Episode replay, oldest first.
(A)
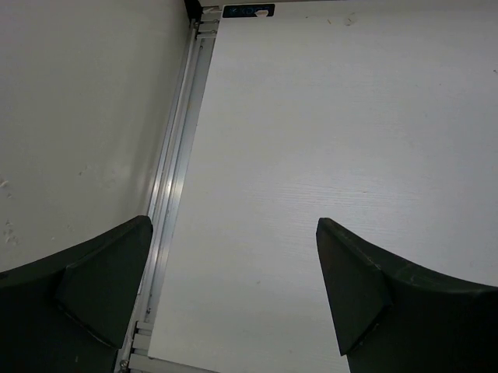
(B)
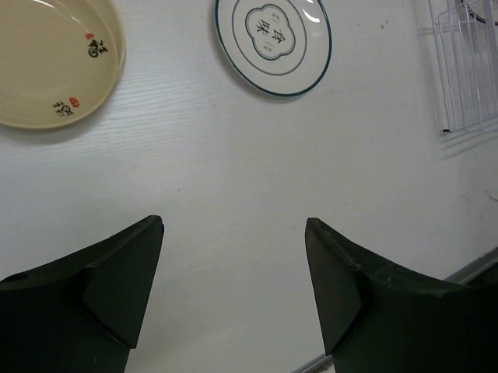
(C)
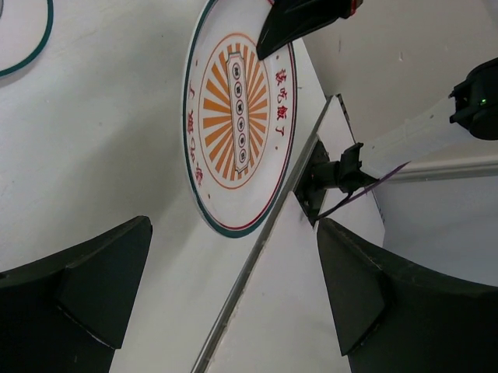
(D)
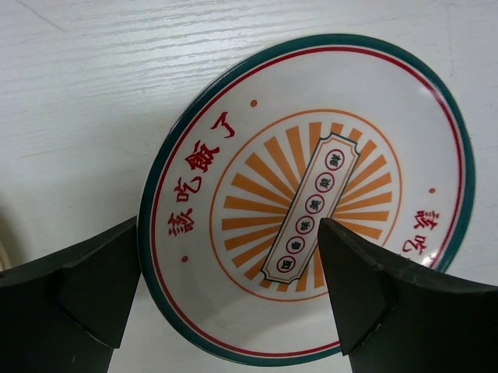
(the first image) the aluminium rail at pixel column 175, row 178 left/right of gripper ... left
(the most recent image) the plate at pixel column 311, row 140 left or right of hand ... right
